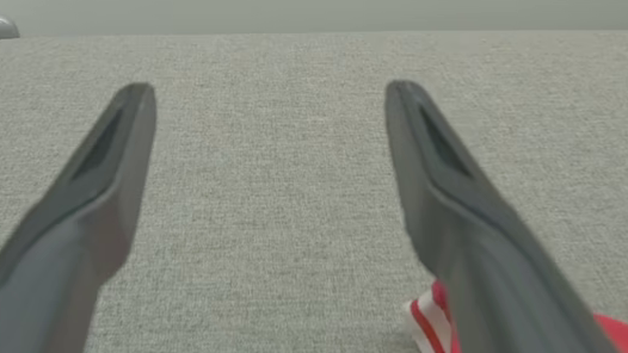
| the spot at pixel 240,220 observed depth | 11.2 inches |
| the spot at pixel 383,342 observed depth | 9.6 inches |
| the spot at pixel 246,0 camera depth | 26.1 inches |
| Distance (the spot at pixel 240,220, the spot at pixel 339,0) | 17.7 inches |
| the spot at pixel 339,0 camera depth | 26.3 inches |
| the spot at pixel 0,218 z-depth | 10.9 inches |
| sensor-to-spot at pixel 240,196 distance | 11.6 inches |
